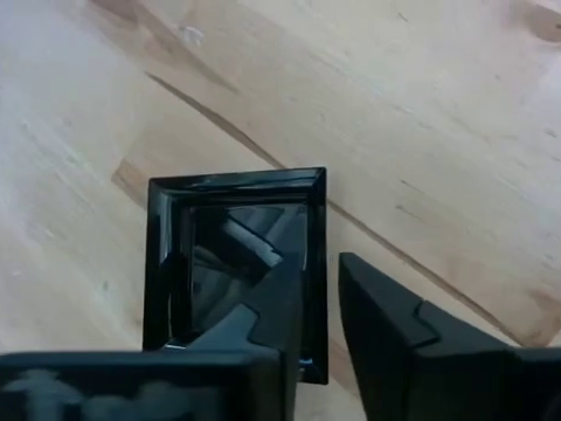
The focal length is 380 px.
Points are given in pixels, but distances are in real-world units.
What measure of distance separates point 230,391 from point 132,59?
0.157m

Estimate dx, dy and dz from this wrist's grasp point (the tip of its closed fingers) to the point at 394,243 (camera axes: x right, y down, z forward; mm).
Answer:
(22, -8, 9)

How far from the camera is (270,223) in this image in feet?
0.397

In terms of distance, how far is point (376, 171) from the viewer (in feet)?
0.398

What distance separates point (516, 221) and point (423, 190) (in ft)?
0.089

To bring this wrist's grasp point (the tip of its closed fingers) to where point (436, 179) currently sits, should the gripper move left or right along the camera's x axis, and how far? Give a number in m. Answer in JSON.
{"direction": "right", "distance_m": 0.034}

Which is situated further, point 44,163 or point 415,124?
point 44,163

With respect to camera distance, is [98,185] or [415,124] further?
[98,185]

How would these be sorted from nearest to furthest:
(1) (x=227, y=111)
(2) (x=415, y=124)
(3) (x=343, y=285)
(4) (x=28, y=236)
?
(3) (x=343, y=285) → (2) (x=415, y=124) → (1) (x=227, y=111) → (4) (x=28, y=236)

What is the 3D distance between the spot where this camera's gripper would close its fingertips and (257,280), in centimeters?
2.5

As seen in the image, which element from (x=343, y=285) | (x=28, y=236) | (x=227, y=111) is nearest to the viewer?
(x=343, y=285)

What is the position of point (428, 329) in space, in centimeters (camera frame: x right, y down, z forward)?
(2.5, 2.0, 6.3)

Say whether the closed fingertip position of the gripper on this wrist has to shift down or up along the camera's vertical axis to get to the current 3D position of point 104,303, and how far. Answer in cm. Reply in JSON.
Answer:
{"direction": "down", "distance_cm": 1.9}

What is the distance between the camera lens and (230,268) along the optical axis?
12.4 cm

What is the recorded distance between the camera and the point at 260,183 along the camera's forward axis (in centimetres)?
11.8

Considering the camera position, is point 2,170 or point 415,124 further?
point 2,170

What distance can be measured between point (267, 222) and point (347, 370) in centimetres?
5.3

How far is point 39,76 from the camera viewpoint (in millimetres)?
175

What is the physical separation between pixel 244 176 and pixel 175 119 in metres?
0.048

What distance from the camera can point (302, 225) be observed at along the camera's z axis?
118 millimetres

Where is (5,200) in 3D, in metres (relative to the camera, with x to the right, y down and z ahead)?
(-0.125, -0.005, 0.174)

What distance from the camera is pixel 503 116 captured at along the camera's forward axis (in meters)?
0.111

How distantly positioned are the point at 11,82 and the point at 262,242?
0.498 ft

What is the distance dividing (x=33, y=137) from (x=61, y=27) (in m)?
0.052

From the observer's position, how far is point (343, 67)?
0.421ft

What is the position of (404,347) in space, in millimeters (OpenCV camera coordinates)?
(20, 22, 60)

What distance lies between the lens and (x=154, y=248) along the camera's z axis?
12.6 cm
